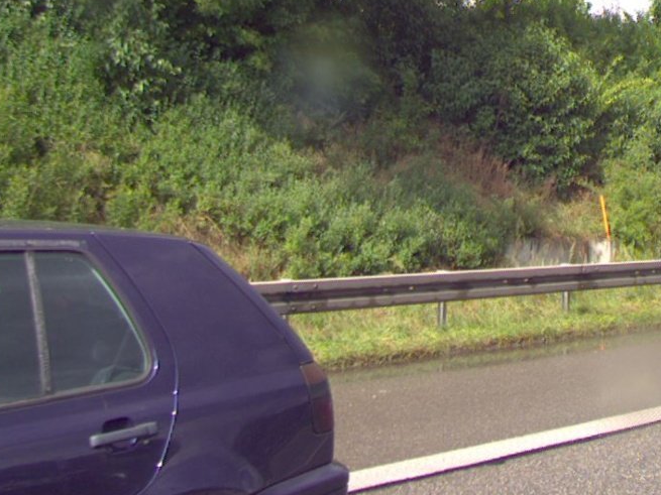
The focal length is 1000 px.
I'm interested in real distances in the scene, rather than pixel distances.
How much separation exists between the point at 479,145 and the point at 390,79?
204 centimetres

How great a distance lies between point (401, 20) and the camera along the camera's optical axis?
62.2 feet

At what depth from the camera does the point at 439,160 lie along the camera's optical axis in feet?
51.8

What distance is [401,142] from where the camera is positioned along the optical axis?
16295mm

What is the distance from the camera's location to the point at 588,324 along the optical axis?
11088 millimetres

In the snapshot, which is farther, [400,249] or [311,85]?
[311,85]

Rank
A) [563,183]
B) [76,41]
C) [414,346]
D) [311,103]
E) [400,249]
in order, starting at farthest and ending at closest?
1. [563,183]
2. [311,103]
3. [76,41]
4. [400,249]
5. [414,346]

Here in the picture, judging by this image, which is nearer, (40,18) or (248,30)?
(40,18)

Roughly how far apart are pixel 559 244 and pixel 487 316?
4.69 meters

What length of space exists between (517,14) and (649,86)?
3179mm

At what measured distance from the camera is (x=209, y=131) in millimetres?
13965

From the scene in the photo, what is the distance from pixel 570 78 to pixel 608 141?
91.9 inches

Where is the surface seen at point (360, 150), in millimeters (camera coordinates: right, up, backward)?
(507, 1484, -15860)

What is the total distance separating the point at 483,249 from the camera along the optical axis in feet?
47.3

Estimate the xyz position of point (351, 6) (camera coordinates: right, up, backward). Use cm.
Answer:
(39, 406, -1740)

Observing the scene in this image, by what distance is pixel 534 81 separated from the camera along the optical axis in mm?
17571

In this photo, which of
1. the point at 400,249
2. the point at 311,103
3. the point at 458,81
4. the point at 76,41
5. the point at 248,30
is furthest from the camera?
the point at 458,81

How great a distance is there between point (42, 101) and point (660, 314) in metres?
8.03

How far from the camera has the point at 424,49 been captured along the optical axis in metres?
19.2

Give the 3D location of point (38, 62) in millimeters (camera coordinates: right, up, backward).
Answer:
(-3797, 2365, -13539)

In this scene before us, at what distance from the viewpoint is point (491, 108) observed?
1788cm

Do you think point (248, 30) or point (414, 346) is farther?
point (248, 30)

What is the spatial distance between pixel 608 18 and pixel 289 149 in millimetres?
13305
